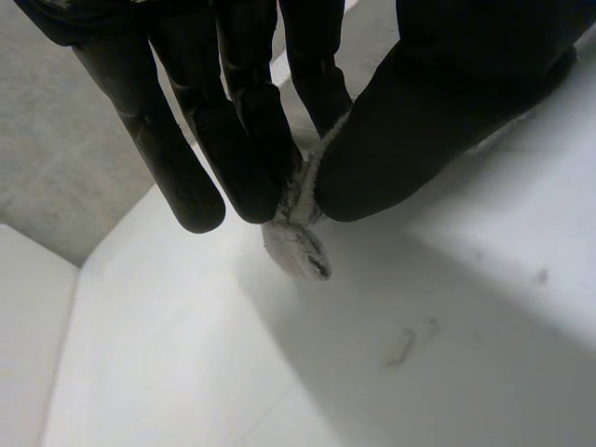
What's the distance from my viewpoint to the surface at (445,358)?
Approximately 0.122 meters
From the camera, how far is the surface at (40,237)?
Approximately 0.585 meters
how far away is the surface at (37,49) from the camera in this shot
Approximately 0.509 meters
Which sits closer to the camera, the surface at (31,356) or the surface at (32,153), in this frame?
The surface at (31,356)
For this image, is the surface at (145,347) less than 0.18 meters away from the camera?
No
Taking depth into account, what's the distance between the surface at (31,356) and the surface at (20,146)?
Approximately 0.329 meters
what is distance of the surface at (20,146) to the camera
Approximately 0.537 meters
